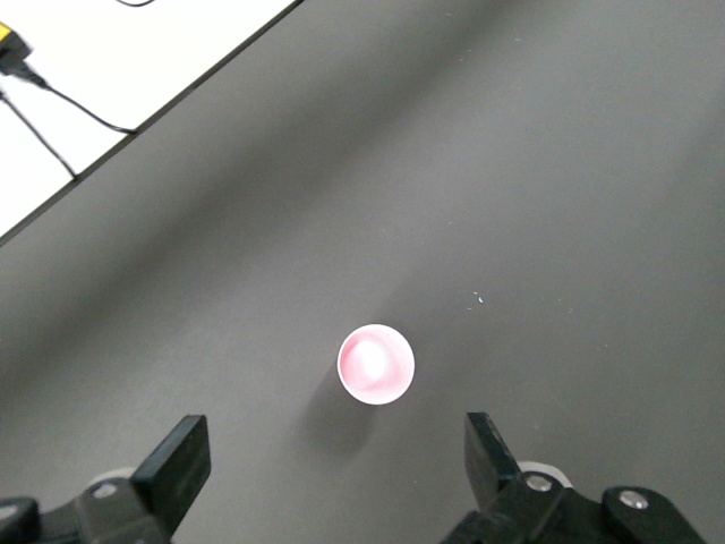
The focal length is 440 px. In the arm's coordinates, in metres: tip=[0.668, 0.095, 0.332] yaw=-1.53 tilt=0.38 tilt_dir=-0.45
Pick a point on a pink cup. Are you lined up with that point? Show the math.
Pink cup: pixel (376, 362)
Spot straight below the gripper: (303, 406)
Error right in the image ≈ 0.072 m
Error up in the image ≈ 0.044 m
Image right, in the arm's axes = (cos(yaw), sin(yaw)) = (cos(-1.53), sin(-1.53)) = (0.041, -0.999)
Image up, in the arm's axes = (-sin(yaw), cos(yaw)) = (0.999, 0.041)
Move = error right · image right + error up · image up = 0.072 · (0.041, -0.999) + 0.044 · (0.999, 0.041) = (0.047, -0.070) m
Target = tip + move = (0.668, 0.095) + (0.047, -0.070) = (0.715, 0.025) m
Distance to move = √(0.047² + (-0.070)²) = 0.084 m
Lined up (within 0.02 m)? 0.084 ≥ 0.02, so no
